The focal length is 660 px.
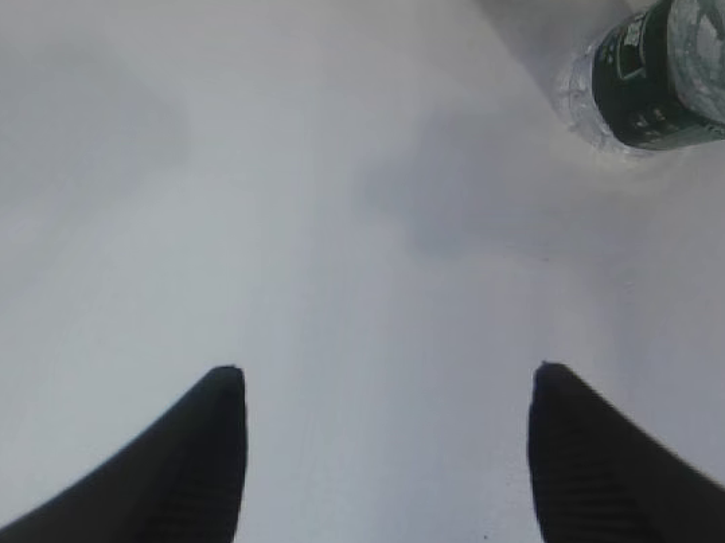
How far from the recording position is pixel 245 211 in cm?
27.3

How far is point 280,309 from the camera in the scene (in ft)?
0.906

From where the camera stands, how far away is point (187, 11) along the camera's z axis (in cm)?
26.7

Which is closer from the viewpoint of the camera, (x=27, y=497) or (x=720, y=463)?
(x=27, y=497)

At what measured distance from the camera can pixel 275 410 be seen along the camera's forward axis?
277 mm

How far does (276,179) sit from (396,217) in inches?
2.09

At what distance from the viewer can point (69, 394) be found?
26.5 centimetres

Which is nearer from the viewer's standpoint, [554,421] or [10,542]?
[10,542]

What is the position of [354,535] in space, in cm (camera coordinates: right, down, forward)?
(-0.3, 11.0, 28.4)

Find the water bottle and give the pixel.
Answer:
(694,67)

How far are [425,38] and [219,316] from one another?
14.7cm

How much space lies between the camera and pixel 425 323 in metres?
0.286

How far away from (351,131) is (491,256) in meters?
0.082

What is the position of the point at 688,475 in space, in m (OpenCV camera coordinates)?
(0.040, 0.025, 0.083)

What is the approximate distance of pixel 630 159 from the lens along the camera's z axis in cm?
29.7

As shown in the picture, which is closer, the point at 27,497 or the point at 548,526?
the point at 548,526

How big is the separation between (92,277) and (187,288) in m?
0.036

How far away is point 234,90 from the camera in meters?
0.270
